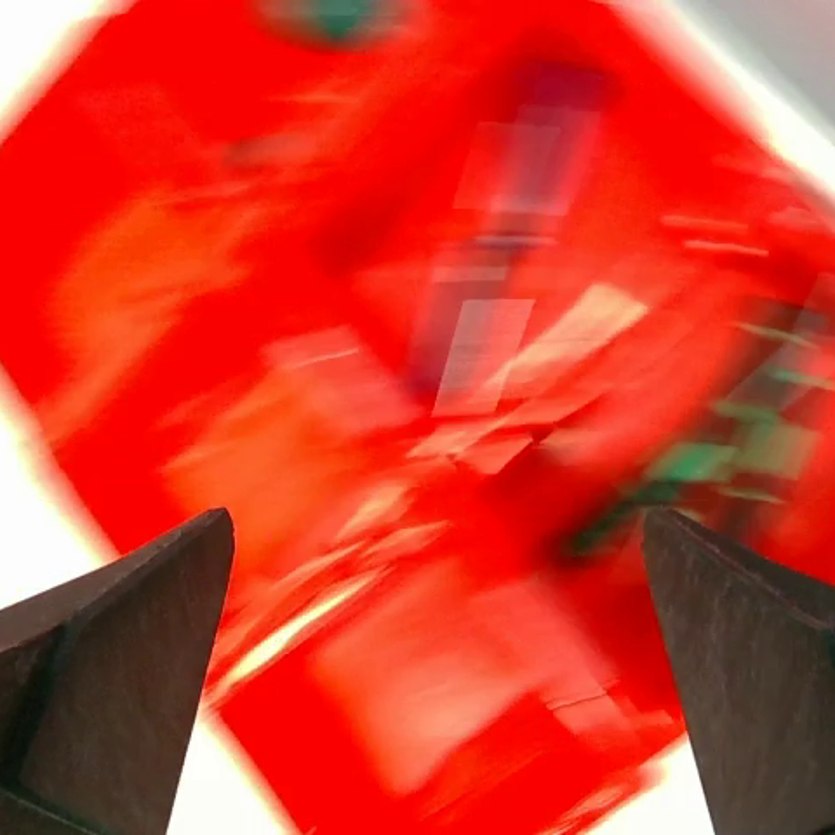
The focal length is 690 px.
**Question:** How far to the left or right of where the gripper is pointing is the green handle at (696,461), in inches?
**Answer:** About 4.4 inches to the right.

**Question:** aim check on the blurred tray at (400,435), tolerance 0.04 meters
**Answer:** no

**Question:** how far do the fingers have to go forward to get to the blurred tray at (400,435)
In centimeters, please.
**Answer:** Close to 8.3 centimeters.

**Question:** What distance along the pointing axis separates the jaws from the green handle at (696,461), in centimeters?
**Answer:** Close to 9.9 centimeters.

